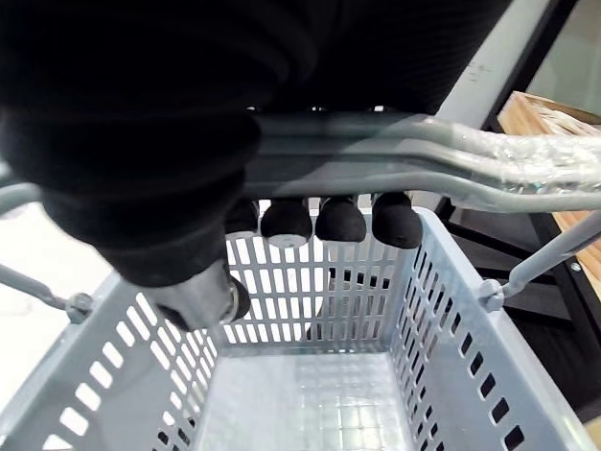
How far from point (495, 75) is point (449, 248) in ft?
2.408

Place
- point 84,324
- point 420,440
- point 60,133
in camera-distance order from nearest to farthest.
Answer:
point 60,133
point 84,324
point 420,440

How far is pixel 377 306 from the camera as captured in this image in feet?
1.091

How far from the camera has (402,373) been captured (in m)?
0.311

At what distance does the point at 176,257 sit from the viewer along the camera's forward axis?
6.3 cm

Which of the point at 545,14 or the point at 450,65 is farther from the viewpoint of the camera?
the point at 545,14

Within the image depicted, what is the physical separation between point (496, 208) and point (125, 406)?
0.811ft

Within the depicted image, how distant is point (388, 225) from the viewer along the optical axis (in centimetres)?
10.6

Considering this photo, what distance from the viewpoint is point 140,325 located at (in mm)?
228

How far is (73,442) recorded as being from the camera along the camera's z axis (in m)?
0.157

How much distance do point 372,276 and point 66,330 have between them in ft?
0.877

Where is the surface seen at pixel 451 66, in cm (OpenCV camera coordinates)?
(3.6, -3.8, 7.2)

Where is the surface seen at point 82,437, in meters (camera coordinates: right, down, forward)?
(-0.130, 0.126, 0.163)

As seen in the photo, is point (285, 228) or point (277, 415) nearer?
point (285, 228)

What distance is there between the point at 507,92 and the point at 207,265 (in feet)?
2.870

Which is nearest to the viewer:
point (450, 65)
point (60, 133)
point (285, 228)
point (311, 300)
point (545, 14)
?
point (60, 133)

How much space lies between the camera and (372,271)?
0.312 m

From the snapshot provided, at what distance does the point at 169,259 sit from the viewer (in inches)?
2.47

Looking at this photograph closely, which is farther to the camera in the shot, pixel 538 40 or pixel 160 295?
pixel 538 40

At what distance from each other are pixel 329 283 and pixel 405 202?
229 mm

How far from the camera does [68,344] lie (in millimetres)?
161

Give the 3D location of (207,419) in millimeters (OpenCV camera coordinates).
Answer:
(-102, 214, 308)

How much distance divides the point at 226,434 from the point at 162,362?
4.88 inches
